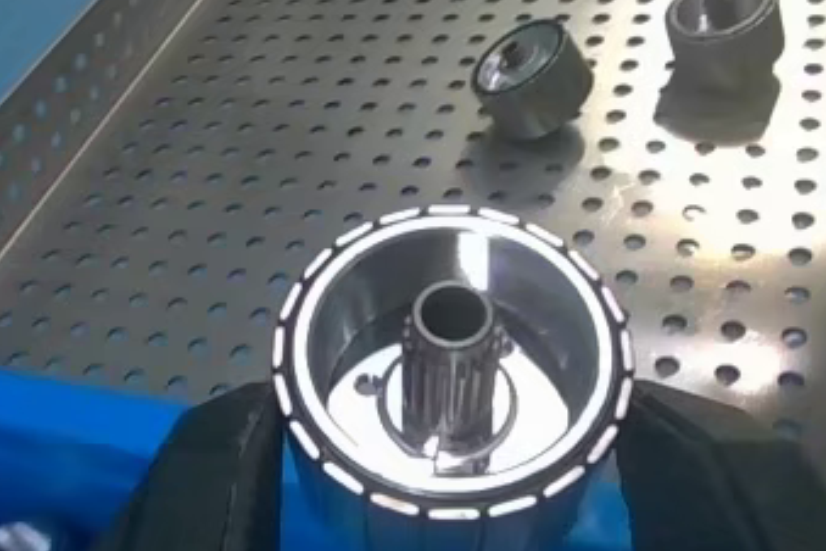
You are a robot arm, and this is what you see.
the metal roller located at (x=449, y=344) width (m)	0.04
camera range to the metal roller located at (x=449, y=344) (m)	0.09
